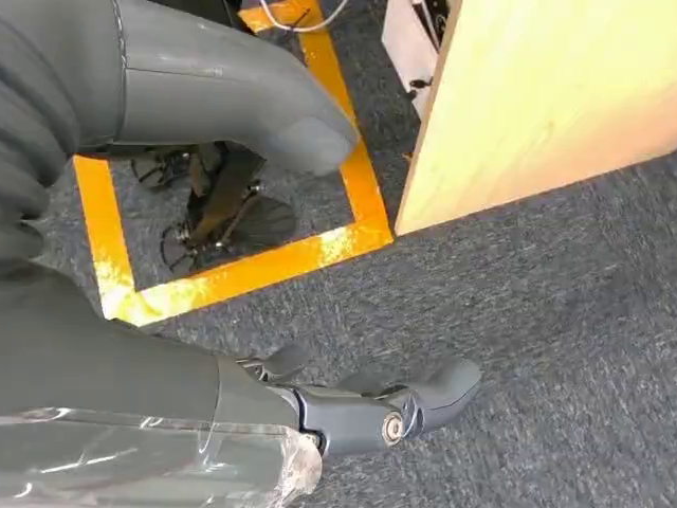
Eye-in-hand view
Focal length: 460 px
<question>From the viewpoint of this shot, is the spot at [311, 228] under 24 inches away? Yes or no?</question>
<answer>no</answer>
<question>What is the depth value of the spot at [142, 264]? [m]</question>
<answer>around 0.831 metres</answer>
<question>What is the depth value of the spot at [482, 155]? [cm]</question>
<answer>around 60.7 centimetres</answer>
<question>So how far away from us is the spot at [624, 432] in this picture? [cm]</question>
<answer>around 74.7 centimetres</answer>
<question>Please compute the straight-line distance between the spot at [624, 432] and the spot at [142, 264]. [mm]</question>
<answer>around 886 millimetres</answer>
